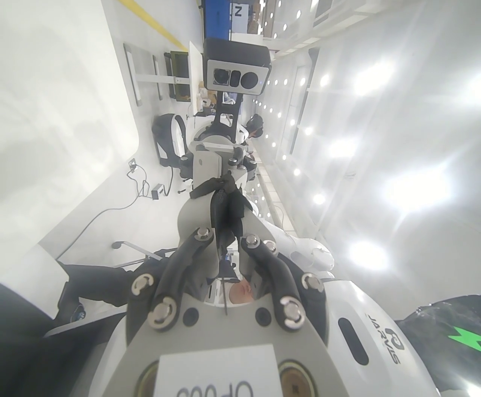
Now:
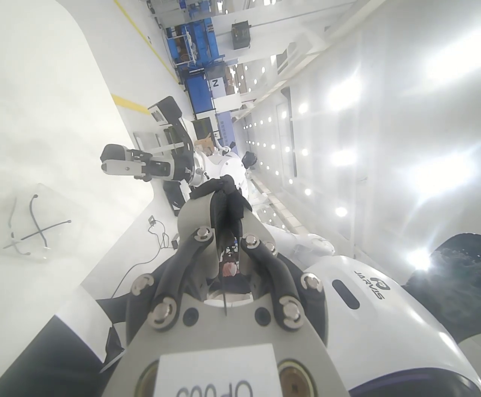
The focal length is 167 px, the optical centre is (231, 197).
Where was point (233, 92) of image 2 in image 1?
[255, 32]
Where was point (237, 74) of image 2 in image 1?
[267, 8]
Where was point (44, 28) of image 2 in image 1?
out of view
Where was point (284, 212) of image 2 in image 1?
[268, 185]
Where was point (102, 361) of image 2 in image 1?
[52, 317]
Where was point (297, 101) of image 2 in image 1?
[322, 69]
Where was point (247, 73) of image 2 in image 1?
[278, 11]
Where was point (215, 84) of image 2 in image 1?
[237, 12]
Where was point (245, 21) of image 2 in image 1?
out of view
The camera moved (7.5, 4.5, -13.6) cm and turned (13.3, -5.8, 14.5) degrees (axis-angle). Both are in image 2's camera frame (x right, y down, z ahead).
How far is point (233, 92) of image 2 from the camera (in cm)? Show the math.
Same point in image 1: (255, 32)
Lens distortion: small
With the camera's turn undone = (255, 32) rotated by (-13.3, 5.8, -14.5) degrees = (236, 92)
Parallax in x = 236 - 233 = 3 px, too small to triangulate
Depth ≈ 613.0 cm
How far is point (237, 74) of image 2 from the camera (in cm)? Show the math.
Same point in image 1: (267, 8)
Lens distortion: small
With the camera's turn undone = (267, 8) rotated by (-13.3, 5.8, -14.5) degrees = (240, 73)
Parallax in x = 240 - 237 = 3 px, too small to triangulate
Depth ≈ 624.7 cm
